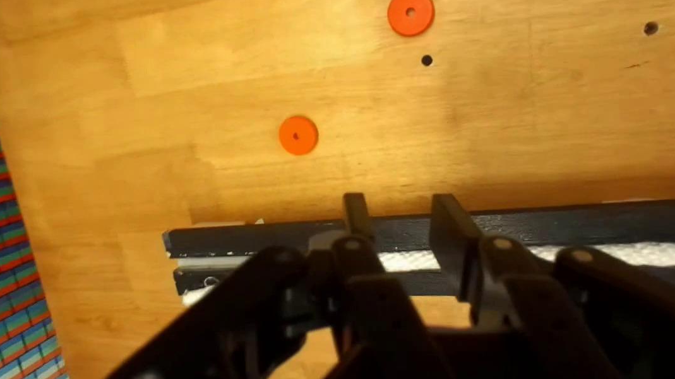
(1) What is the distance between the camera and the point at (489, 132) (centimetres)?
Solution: ~40.1 cm
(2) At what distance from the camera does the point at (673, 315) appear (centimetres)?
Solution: ~10.3 cm
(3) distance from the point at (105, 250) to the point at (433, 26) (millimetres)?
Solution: ~460 mm
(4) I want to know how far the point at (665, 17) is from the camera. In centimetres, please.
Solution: ~34.7 cm
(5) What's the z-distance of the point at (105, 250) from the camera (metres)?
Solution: ~0.564 m
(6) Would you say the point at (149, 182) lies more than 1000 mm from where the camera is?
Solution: no
